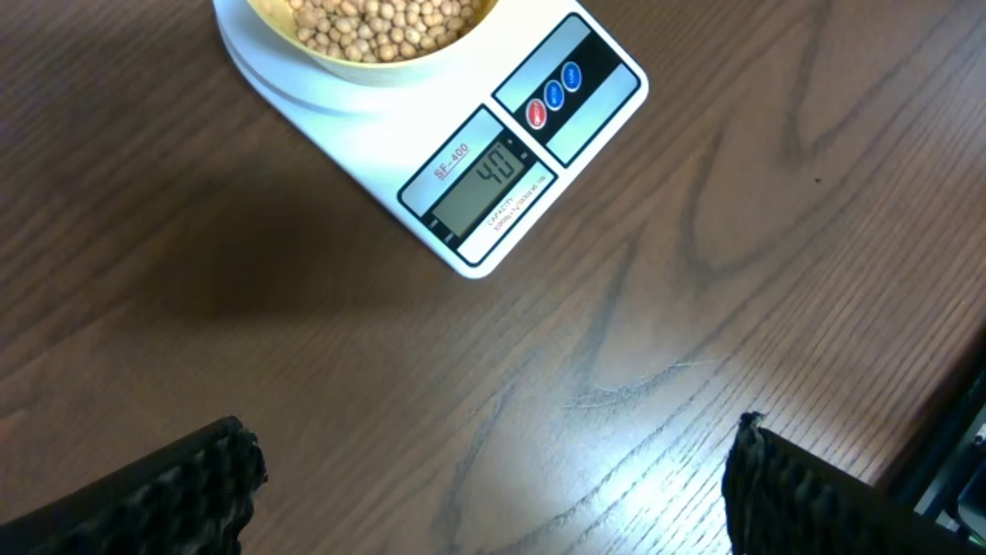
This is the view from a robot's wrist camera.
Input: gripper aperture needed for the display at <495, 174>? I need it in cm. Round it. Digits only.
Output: 2
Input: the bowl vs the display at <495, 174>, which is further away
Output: display
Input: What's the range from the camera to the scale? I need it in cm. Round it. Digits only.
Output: 26
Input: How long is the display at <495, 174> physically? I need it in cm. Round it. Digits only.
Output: 5
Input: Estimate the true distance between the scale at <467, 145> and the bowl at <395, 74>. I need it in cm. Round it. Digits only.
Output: 5
